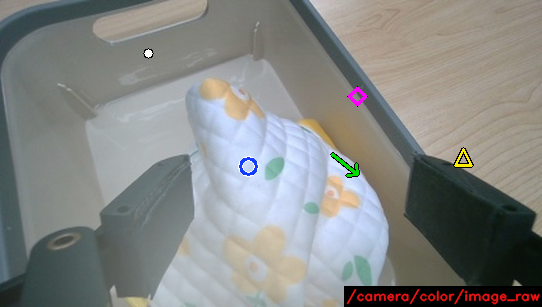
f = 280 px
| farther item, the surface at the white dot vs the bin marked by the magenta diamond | the surface at the white dot |
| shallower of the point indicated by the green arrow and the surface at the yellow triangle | the point indicated by the green arrow |
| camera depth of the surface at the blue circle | 10.3 cm |
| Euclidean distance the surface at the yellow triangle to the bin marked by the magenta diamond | 14.3 cm |
